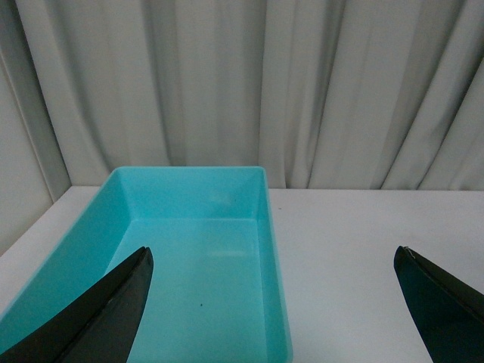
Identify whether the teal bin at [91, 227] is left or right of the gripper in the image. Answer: Easy: left.
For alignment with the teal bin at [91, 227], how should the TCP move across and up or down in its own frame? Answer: The gripper should go 0.206 m to the left and 0.175 m down.
